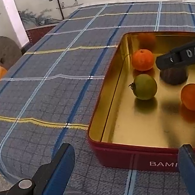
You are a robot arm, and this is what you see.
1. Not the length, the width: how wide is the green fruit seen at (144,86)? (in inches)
approximately 1.4 inches
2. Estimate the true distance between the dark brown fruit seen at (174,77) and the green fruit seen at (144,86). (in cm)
approximately 6.2 centimetres
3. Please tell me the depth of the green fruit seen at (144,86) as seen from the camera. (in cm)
approximately 25.2 centimetres
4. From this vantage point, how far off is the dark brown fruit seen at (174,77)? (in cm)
approximately 28.4 centimetres
